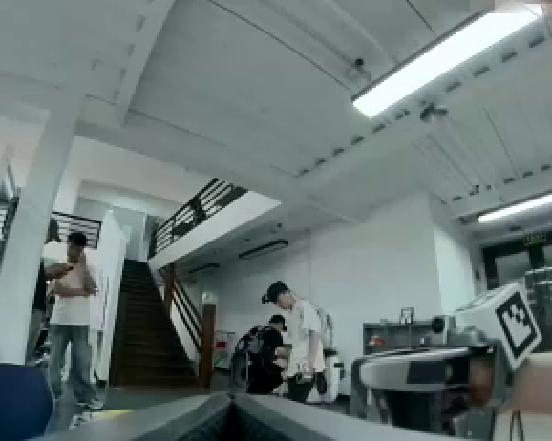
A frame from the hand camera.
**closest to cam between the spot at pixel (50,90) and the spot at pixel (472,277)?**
The spot at pixel (50,90).

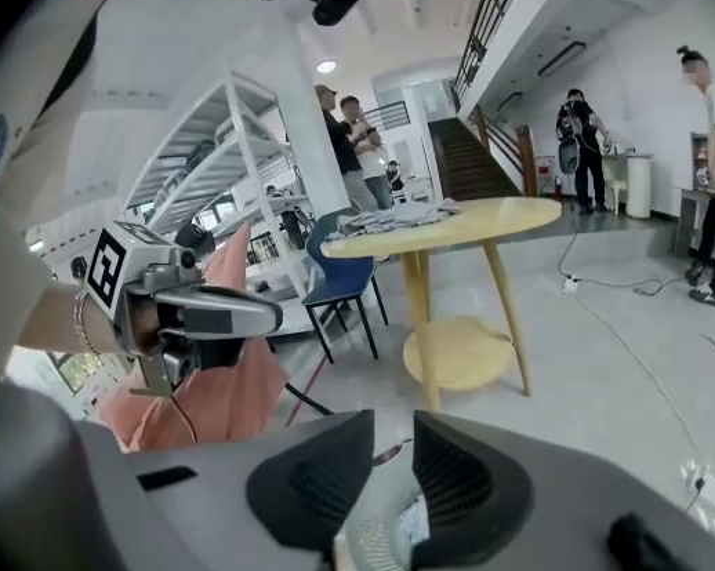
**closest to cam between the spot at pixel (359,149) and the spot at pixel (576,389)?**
The spot at pixel (576,389).

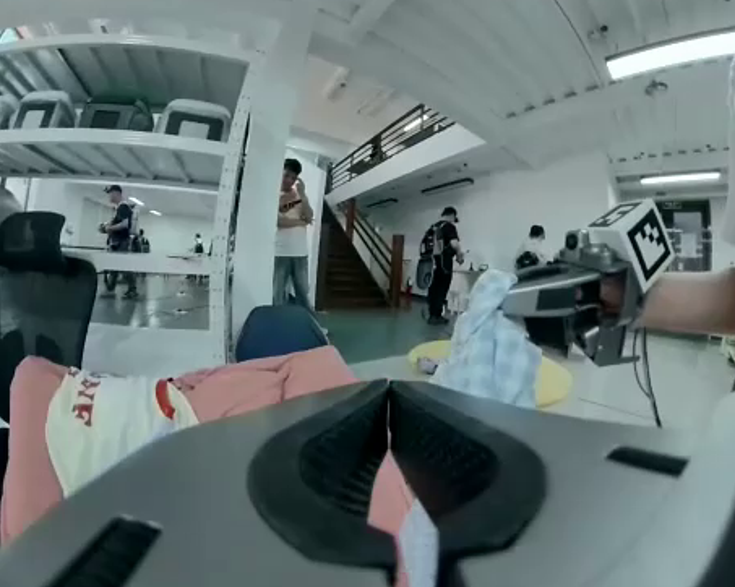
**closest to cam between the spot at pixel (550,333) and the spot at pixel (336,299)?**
The spot at pixel (550,333).

